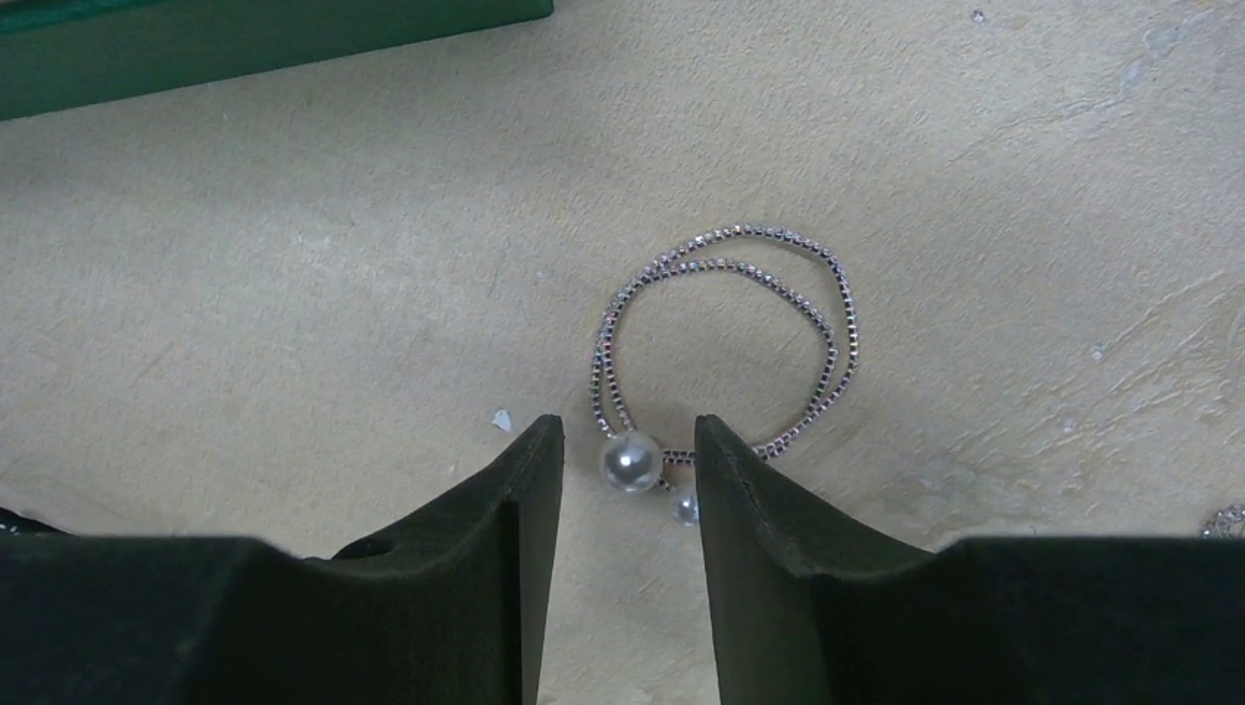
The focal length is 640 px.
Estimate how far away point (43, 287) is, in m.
0.17
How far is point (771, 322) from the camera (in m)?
0.15
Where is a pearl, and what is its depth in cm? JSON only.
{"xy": [629, 451], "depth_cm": 16.4}
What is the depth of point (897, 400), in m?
0.15
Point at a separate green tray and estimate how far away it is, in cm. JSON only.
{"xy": [88, 50], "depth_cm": 10.4}
